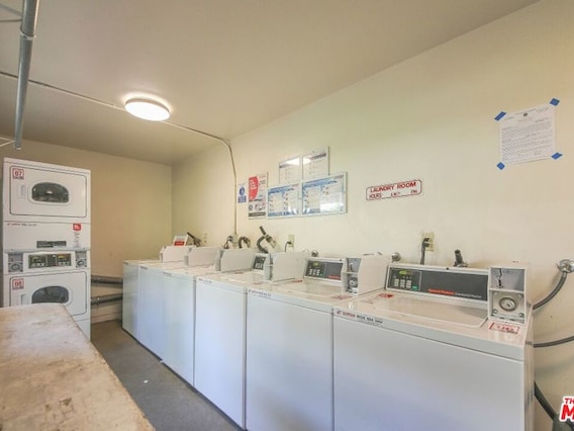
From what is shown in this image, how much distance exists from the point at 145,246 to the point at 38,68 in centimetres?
303

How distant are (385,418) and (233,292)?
3.64 feet

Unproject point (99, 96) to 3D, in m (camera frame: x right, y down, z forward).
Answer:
(-1.65, -1.04, 2.43)

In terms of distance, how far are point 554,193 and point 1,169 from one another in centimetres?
527

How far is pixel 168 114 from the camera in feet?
8.85

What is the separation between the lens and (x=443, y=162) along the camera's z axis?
1775 millimetres

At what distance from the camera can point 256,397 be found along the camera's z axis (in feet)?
5.65

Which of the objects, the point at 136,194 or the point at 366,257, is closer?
the point at 366,257

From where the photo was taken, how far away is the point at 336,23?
1618 millimetres

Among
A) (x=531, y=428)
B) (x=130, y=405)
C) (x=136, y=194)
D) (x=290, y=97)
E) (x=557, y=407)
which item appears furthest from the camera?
(x=136, y=194)

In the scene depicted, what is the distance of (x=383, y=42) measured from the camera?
178cm

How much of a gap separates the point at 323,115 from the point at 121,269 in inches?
151

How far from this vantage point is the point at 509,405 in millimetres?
907

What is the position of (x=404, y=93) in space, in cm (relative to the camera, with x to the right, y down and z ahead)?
(83, -86, 196)

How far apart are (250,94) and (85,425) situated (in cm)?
238

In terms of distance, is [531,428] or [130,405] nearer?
[130,405]

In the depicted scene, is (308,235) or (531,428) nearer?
(531,428)

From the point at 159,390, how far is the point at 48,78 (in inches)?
104

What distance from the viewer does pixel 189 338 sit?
234cm

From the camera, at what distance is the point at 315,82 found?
225cm

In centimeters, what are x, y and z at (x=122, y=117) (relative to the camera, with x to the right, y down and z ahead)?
(-172, -102, 290)

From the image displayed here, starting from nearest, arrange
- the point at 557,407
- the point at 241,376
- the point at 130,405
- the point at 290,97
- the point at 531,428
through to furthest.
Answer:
the point at 130,405 < the point at 531,428 < the point at 557,407 < the point at 241,376 < the point at 290,97

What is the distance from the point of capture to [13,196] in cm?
271
